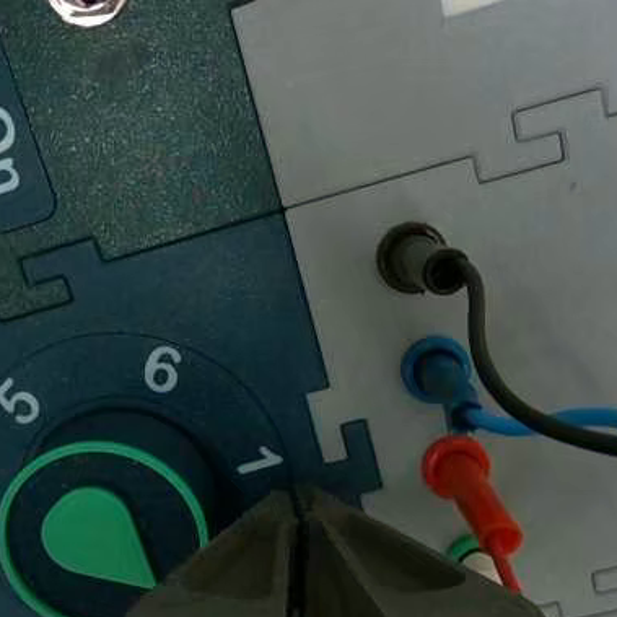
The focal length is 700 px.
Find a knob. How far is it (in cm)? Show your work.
Location: (95, 539)
Opposite edges: (20, 598), (183, 432)
Apparent size = √((183 - 20)² + (598 - 432)²) = 233 px
Real size ≈ 4.6 cm
Depth = focal length × real size / apparent size = 700 × 4.6 / 233 = 13.8 cm
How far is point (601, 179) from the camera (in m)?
0.131
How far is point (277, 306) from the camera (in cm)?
14.0
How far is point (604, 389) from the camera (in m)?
0.142
